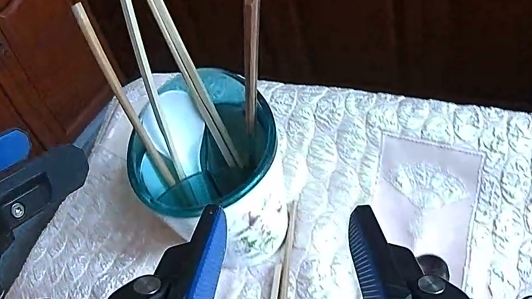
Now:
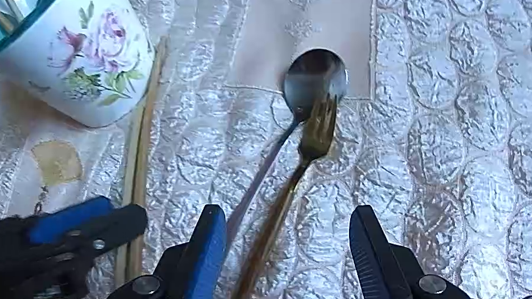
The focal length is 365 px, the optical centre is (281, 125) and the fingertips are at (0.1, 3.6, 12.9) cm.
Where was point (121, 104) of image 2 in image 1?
[258, 257]
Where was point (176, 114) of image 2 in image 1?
[314, 281]
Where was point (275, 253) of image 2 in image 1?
out of view
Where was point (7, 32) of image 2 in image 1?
[166, 181]
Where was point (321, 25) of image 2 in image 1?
[432, 229]
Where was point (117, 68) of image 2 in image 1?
[269, 235]
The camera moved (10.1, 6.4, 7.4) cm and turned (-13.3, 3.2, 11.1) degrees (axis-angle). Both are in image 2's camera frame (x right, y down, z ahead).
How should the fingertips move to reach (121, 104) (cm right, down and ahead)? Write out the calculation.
In image 1: (258, 257)
Lens distortion: too large to triangulate
Depth ≈ 25.7 cm
Right of the camera ≈ -12.1 cm
Down from the camera ≈ -1.6 cm
From the fingertips = (right, down, depth) − fingertips = (-12.1, -1.6, 25.7) − (0.1, 3.6, 12.9) = (-12.2, -5.2, 12.8) cm
Between the fingers? no
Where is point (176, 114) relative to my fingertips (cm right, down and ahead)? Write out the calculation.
In image 1: (314, 281)
Lens distortion: significant, but it mostly cancels in the depth
With the camera's turn undone = (314, 281) rotated by (13.3, -3.2, -11.1) degrees = (312, 182)
Disparity in x = 312 − 176 = 136 px
Pixels from centre = 312 − 281 = 31 px
Depth = (focal length × move right − pixels from centre × move ahead) / disparity = (365 × 10.1 − 31 × 7.4) / 136 = (3686.5 − 229.4) / 136 = 3457.1 / 136 = 25.4 cm
Right of the camera ≈ -7.5 cm
Down from the camera ≈ -0.8 cm
From the fingertips = (right, down, depth) − fingertips = (-7.5, -0.8, 25.4) − (0.1, 3.6, 12.9) = (-7.6, -4.4, 12.5) cm
Between the fingers? no
